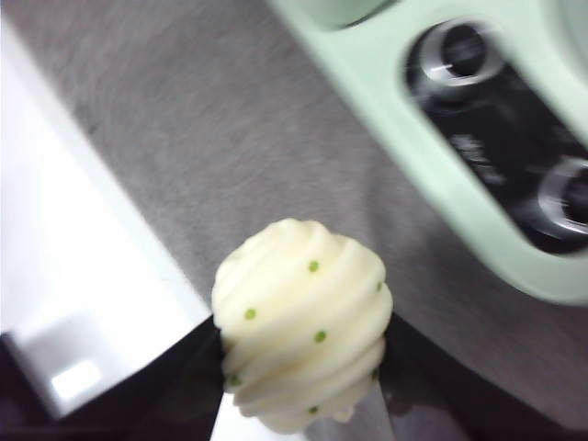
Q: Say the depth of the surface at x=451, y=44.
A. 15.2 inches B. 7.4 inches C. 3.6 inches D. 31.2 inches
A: B. 7.4 inches
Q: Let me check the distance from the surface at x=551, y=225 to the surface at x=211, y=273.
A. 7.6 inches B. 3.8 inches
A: A. 7.6 inches
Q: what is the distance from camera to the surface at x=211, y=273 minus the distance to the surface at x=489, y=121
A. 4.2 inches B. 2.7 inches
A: B. 2.7 inches
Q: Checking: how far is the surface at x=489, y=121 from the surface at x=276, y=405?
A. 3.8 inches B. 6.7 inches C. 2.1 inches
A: B. 6.7 inches
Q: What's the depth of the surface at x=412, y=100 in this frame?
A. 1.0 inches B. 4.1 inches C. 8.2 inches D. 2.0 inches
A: C. 8.2 inches
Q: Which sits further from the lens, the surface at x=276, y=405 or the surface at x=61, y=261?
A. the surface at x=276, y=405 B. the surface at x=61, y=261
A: B. the surface at x=61, y=261
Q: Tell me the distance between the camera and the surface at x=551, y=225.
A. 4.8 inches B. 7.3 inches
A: B. 7.3 inches
